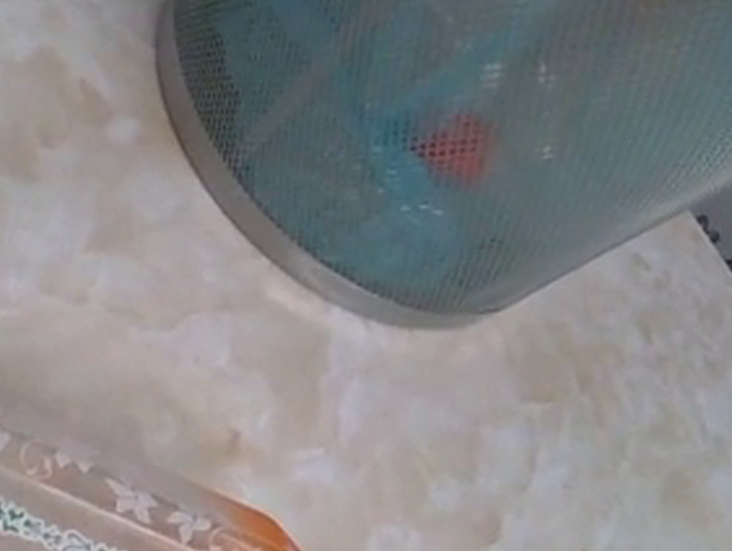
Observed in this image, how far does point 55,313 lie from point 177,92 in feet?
0.371

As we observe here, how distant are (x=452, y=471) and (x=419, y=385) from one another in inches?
1.43

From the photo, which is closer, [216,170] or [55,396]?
[55,396]

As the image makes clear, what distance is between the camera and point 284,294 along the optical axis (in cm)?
40.2

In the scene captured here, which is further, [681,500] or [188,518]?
[681,500]

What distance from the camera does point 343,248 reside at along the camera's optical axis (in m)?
0.393

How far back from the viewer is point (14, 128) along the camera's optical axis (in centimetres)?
35.8

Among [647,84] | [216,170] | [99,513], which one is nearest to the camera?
[99,513]

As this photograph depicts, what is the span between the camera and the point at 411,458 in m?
0.403

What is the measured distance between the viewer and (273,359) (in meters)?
0.383

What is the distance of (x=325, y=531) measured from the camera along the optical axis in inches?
14.21

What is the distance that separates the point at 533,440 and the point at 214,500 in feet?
0.739

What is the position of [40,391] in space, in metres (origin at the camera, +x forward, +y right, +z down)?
(0.317, -0.104, 0.037)

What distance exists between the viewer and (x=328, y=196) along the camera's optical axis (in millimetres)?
378

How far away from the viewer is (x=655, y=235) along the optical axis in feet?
1.964

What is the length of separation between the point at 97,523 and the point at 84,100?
210mm

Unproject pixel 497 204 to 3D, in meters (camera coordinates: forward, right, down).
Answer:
(0.366, 0.045, -0.025)

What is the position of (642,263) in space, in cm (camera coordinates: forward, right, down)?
(57.5, 14.6, -0.7)

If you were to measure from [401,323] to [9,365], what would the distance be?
0.569 ft

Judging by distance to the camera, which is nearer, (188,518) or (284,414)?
(188,518)

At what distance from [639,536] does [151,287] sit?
24.3cm

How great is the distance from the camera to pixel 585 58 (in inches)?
12.27

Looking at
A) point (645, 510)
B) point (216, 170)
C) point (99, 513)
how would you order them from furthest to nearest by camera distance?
point (645, 510)
point (216, 170)
point (99, 513)
